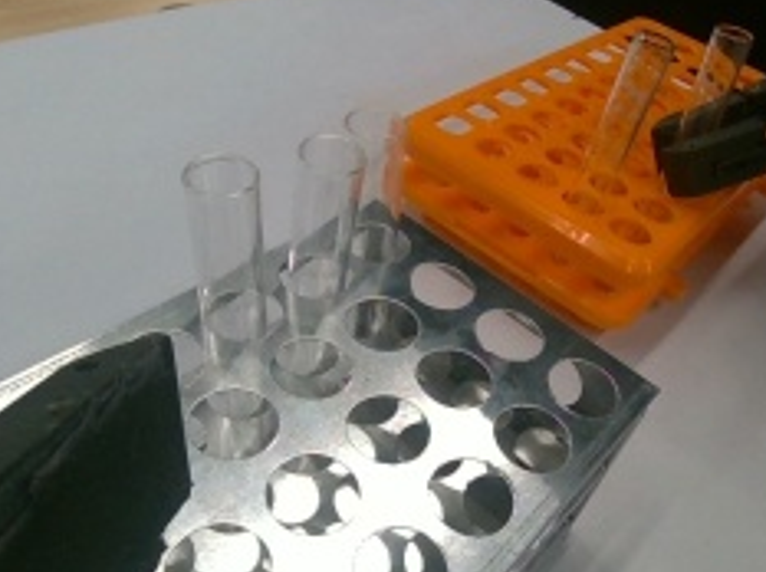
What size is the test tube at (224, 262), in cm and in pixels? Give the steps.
Actual span ≈ 4.6 cm
Endpoints: (219, 155), (230, 365)
Apparent span = √((230 - 219)² + (365 - 155)²) = 210 px
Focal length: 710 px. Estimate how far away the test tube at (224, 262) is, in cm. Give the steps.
Depth = focal length × actual span / apparent span = 710 × 4.6 / 210 = 15.6 cm
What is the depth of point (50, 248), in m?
0.270
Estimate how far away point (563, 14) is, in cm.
54.9
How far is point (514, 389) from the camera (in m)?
0.173
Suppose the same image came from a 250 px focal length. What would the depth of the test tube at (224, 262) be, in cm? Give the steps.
Depth = focal length × actual span / apparent span = 250 × 4.6 / 210 = 5.5 cm
